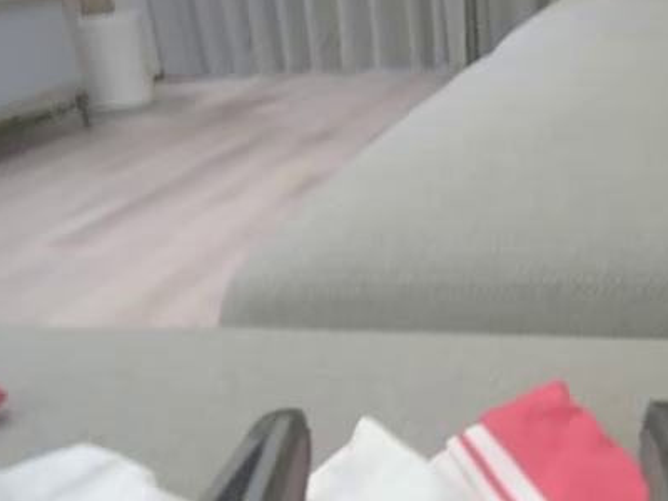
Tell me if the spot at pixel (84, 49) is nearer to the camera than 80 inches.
No.
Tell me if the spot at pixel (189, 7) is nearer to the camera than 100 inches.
No.
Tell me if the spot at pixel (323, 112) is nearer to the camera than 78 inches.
No.
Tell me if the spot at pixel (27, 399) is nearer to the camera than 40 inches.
Yes.
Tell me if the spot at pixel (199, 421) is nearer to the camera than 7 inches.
No.
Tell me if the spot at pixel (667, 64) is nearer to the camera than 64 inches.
Yes.
